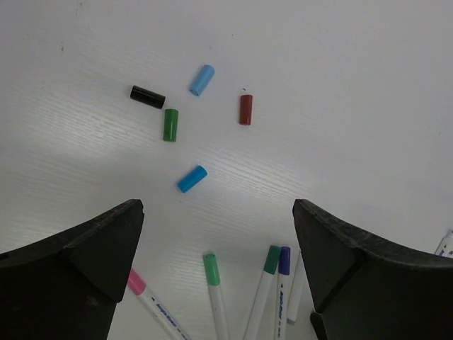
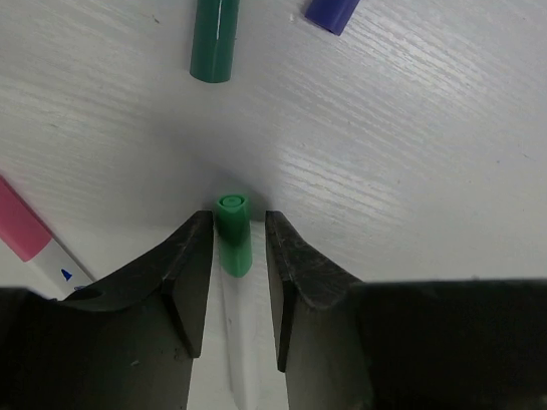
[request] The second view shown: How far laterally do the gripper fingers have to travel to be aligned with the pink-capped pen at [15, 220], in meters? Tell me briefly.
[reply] It comes to 0.076 metres to the left.
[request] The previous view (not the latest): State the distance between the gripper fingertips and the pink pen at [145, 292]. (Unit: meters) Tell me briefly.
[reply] That's about 0.168 metres.
